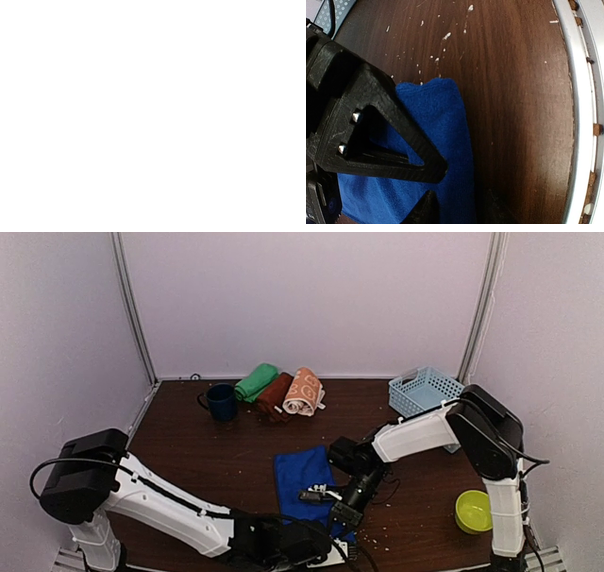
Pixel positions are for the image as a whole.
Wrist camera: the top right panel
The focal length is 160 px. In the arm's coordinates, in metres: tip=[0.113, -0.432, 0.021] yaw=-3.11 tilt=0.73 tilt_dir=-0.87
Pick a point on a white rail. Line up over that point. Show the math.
White rail: at (581, 117)
Where the gripper would land: (460, 198)
Gap right in the image ≈ 0.075 m
Gap up in the image ≈ 0.051 m
Image right, in the arm's axes = (cos(yaw), sin(yaw)) = (cos(-3.11), sin(-3.11)) = (-1.000, -0.032)
Image up, in the arm's axes = (-sin(yaw), cos(yaw)) = (0.032, -1.000)
Move = gap right · image right + gap up · image up = 0.075 · (-1.000, -0.032) + 0.051 · (0.032, -1.000) = (-0.073, -0.053) m
Target = tip + move = (0.113, -0.432) + (-0.073, -0.053) = (0.040, -0.485) m
Distance to move = √((-0.073)² + (-0.053)²) = 0.090 m
Already lined up (within 0.02 m)? 0.090 ≥ 0.02, so no
